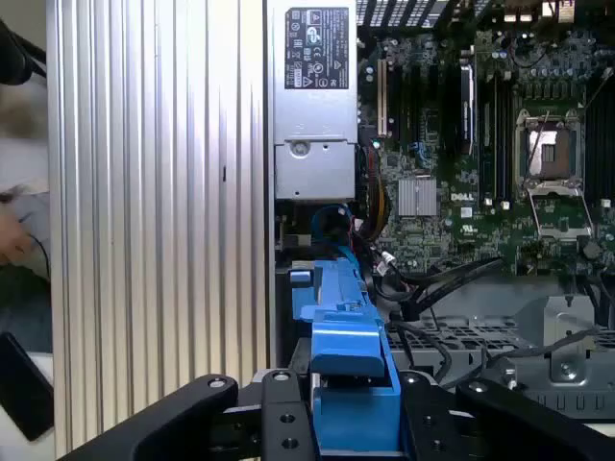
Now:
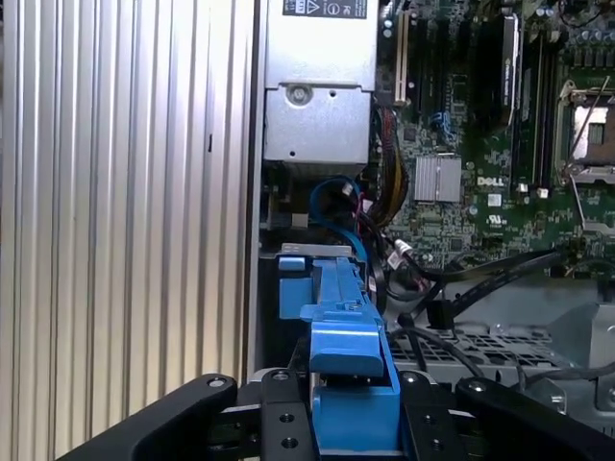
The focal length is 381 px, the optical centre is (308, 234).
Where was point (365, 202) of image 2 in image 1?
[357, 221]
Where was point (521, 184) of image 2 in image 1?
[486, 199]
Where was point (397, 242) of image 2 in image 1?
[383, 254]
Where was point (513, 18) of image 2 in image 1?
[468, 69]
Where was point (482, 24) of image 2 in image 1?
[448, 67]
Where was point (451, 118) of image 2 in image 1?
[426, 146]
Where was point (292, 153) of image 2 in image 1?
[297, 192]
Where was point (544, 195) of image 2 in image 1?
[506, 207]
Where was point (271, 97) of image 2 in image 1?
[279, 151]
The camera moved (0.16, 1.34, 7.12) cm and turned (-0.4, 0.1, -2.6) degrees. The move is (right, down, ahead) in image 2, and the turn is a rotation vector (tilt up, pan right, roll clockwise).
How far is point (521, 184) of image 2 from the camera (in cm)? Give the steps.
Match in image 1: (486, 199)
Lens distortion: small
Corrected for the turn = (486, 199) rotated by (0.4, -0.1, 2.6) degrees = (487, 204)
Disparity in x = 487 - 521 = -34 px
Pixels from centre = 487 - 308 = 179 px
Depth = (focal length × move right - pixels from centre × move ahead) / disparity = (381 × 0.16 - 179 × 7.12) / (-34) = (60.96 - 1274.48) / (-34) = -1213.52 / (-34) = 35.7 cm
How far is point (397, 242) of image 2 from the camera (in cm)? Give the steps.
Match in image 1: (383, 254)
Lens distortion: small
Corrected for the turn = (383, 254) rotated by (0.4, -0.1, 2.6) degrees = (381, 255)
Disparity in x = 381 - 397 = -16 px
Pixels from centre = 381 - 308 = 73 px
Depth = (focal length × move right - pixels from centre × move ahead) / disparity = (381 × 0.16 - 73 × 7.12) / (-16) = (60.96 - 519.76) / (-16) = -458.8 / (-16) = 28.7 cm
